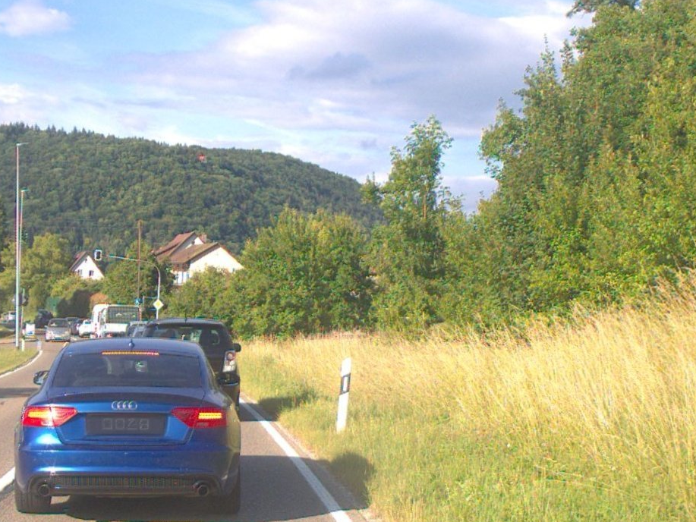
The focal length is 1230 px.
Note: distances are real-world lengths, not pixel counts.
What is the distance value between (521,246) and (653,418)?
1425cm

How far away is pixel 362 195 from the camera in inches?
2103

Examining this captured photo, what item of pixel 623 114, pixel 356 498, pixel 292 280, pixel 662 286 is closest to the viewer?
pixel 356 498

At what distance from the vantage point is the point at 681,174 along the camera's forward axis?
17.7m

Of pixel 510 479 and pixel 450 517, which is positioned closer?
pixel 450 517

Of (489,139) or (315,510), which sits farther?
(489,139)

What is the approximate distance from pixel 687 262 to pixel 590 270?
3.83 m

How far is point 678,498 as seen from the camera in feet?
28.7

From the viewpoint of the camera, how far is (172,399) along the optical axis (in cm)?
897

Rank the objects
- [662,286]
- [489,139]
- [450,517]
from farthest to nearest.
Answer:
[489,139] > [662,286] > [450,517]

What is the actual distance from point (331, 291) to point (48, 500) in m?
49.1

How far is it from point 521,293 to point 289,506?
1438 cm

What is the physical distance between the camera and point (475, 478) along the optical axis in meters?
10.1

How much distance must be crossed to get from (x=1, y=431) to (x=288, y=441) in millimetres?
4171

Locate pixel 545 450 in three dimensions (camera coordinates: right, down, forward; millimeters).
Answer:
(1955, 1797, 12311)

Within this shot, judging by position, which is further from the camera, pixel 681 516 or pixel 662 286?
pixel 662 286

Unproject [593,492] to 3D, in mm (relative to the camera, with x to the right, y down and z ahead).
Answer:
(1934, 1750, 9810)

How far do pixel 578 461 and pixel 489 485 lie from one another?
6.05 ft

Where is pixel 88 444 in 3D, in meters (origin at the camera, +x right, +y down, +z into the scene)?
(-1.90, 1.28, 8.83)

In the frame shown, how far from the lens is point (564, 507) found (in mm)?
9026

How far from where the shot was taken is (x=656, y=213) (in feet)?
57.7

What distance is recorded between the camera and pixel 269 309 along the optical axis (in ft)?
187

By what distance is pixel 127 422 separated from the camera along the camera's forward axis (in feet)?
29.5
